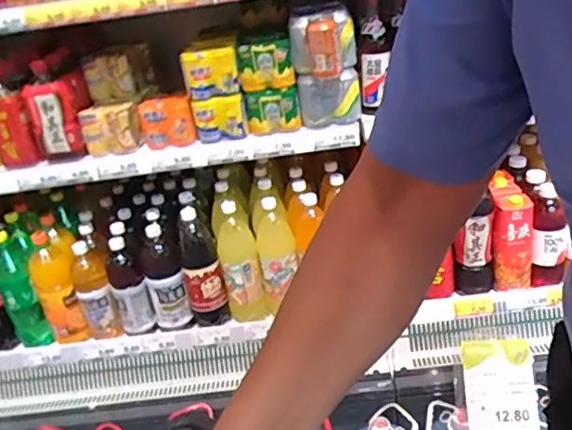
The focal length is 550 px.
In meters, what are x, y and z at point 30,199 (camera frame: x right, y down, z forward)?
(-0.596, -0.037, 1.316)

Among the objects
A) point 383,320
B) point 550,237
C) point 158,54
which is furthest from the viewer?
point 158,54

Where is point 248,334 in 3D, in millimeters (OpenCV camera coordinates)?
(-83, 267, 1234)

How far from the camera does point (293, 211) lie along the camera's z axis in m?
1.198

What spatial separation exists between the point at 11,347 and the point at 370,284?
1168mm

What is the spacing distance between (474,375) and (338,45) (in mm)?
682

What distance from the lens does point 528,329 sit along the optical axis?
104.4 centimetres

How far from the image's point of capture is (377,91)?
1116 mm

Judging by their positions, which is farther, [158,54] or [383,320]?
[158,54]

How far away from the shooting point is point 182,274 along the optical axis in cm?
119.7

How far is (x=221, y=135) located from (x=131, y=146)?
192 millimetres

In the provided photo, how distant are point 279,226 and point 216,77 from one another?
1.092 ft

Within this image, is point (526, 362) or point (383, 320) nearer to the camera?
point (383, 320)

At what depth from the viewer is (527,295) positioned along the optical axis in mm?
1182

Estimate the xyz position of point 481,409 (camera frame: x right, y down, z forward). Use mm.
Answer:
(370, 367, 1024)

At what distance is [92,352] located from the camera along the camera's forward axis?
4.121 feet

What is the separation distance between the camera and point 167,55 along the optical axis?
1.334 meters

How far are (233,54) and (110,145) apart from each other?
31.5cm

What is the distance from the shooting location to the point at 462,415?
1.030m

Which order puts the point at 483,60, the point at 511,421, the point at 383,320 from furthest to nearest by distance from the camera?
the point at 511,421 → the point at 383,320 → the point at 483,60

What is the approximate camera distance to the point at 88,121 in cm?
111.9

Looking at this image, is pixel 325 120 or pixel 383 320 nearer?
pixel 383 320

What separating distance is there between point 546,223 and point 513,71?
93.1 cm
